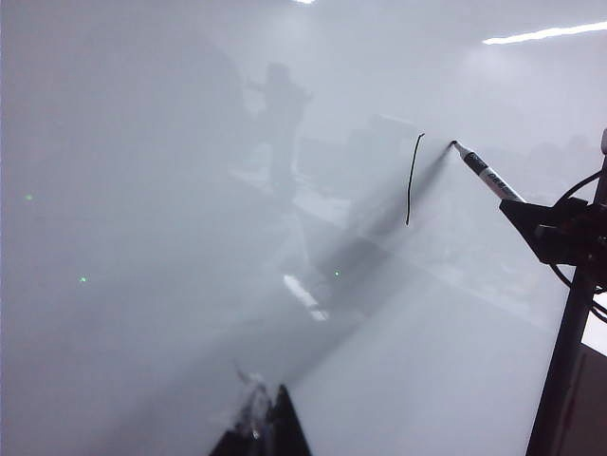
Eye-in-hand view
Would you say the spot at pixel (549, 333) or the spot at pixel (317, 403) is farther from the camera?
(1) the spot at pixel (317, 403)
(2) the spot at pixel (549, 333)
(2)
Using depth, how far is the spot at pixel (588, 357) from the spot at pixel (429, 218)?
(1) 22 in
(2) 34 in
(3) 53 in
(3)
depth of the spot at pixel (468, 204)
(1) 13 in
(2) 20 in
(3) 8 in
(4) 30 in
(2)
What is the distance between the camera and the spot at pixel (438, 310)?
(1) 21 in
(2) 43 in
(1)
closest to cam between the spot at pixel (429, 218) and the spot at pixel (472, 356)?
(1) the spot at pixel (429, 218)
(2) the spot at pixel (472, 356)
(1)
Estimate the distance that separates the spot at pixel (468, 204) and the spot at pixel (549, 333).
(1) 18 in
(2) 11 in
(2)
